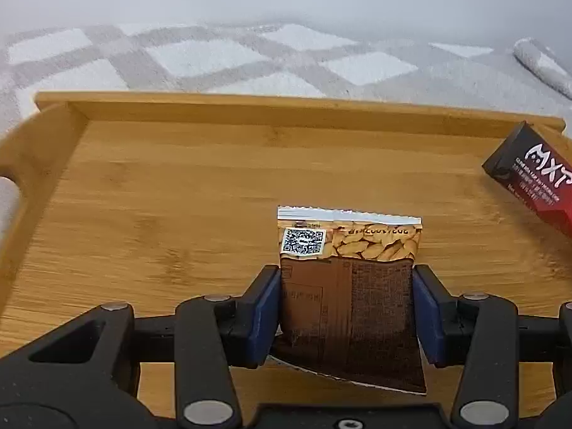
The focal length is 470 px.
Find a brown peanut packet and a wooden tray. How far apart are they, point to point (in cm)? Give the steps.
Brown peanut packet: pixel (346, 323), depth ~ 13.3 cm
Wooden tray: pixel (150, 199), depth ~ 23.6 cm
Difference across the image ~ 10.9 cm
Depth difference = 23.6 - 13.3 = 10.3 cm
Straight-line distance = sqrt(difference across the image**2 + depth difference**2) = sqrt(10.9**2 + 10.3**2) = 15.0 cm
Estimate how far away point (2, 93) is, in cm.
31.6
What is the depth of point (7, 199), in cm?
21.1
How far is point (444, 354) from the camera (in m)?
0.101
